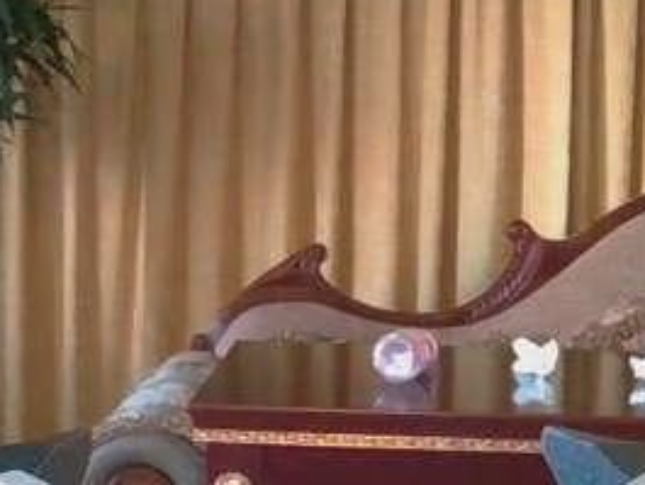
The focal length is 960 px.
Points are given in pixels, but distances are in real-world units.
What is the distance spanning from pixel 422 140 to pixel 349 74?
0.33 m

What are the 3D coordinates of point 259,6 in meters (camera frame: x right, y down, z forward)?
(-0.214, -0.794, 3.196)

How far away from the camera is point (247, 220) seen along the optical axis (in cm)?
323.8

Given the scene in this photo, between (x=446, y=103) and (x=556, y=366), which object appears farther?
(x=446, y=103)

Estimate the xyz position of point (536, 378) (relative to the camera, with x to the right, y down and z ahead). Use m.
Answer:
(0.278, 0.177, 1.269)

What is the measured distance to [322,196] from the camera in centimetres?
322.5

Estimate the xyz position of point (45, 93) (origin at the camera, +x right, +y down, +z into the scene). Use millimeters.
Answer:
(-948, -509, 3222)

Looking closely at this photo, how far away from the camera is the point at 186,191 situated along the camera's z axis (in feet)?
10.62

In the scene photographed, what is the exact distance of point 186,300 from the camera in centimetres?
326.2

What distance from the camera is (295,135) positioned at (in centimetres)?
321.6

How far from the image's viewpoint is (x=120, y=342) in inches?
128.90

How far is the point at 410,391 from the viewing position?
1.19 meters

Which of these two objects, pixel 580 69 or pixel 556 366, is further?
pixel 580 69

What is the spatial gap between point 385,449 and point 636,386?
36.3 cm

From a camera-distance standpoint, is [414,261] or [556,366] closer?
[556,366]

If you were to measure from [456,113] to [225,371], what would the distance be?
2.10 m

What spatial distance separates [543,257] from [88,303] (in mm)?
1522

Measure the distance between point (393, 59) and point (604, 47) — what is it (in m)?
0.70

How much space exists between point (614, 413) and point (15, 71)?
6.383 feet

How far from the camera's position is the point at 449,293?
321.8 centimetres

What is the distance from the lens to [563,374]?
1.31m
